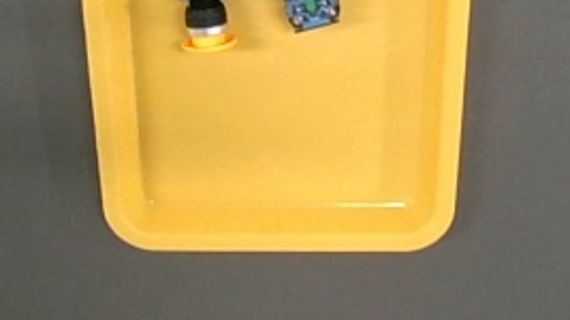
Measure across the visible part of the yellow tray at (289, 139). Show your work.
True size ≈ 26.4 cm
Opposite edges: (86, 24), (466, 24)
Size in the image = 466 − 86 = 380 px
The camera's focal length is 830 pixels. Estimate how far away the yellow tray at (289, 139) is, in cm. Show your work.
Distance = focal length × true size ÷ size in the image = 830 × 26.4 ÷ 380 = 57.7 cm
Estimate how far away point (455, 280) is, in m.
0.679
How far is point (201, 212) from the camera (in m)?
0.652
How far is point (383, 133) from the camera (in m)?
0.632
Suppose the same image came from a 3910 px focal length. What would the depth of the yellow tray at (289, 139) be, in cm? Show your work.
Distance = focal length × true size ÷ size in the image = 3910 × 26.4 ÷ 380 = 271.6 cm
